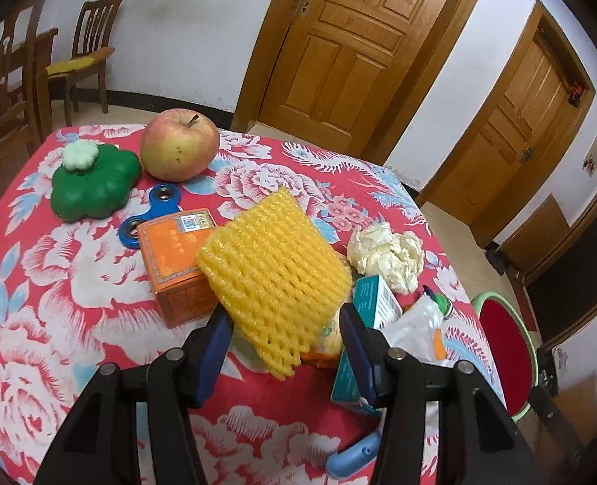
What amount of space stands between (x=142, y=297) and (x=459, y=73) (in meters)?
1.613

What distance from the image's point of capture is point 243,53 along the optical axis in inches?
40.44

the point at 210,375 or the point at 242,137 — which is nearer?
the point at 210,375

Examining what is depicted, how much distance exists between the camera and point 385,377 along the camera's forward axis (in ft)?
0.227

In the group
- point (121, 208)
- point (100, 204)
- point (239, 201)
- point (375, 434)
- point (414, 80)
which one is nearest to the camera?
point (375, 434)

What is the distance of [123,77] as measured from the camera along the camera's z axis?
1060 mm

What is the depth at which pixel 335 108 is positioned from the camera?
1.442 metres

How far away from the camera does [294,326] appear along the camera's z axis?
0.375 feet

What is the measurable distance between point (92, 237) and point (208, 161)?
0.393 ft

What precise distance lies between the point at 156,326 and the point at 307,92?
1.658m

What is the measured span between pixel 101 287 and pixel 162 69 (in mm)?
1643

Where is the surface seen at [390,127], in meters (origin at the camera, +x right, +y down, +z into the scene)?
(0.553, -0.685, 1.266)

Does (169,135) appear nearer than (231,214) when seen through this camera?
Yes

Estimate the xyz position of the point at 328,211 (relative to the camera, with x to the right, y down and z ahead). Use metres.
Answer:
(0.033, -0.034, 0.257)

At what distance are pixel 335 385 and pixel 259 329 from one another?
0.057 m

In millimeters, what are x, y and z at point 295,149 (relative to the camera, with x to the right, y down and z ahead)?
(-4, -131, 324)

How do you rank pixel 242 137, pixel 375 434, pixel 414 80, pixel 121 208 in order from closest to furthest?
pixel 375 434 < pixel 121 208 < pixel 242 137 < pixel 414 80

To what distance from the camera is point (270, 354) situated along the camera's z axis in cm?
10.5

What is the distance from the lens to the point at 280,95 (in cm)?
143.4

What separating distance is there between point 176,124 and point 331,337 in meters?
0.197

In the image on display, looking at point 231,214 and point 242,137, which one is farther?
point 242,137

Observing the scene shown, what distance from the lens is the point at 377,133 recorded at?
4.653 feet

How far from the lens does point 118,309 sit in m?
0.120
